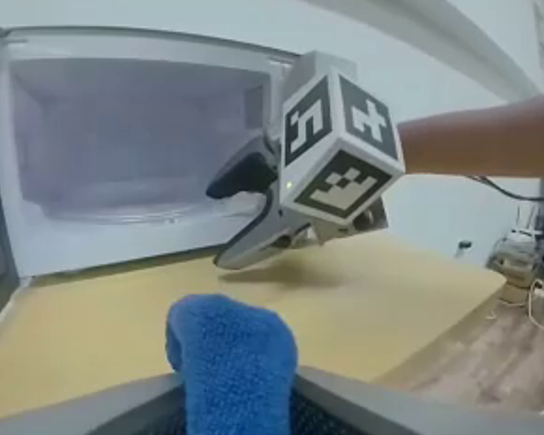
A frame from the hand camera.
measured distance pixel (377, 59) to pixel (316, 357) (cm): 106
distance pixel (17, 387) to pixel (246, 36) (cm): 82
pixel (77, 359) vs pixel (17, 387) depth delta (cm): 4
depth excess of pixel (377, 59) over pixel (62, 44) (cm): 73
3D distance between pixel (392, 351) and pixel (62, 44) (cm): 38
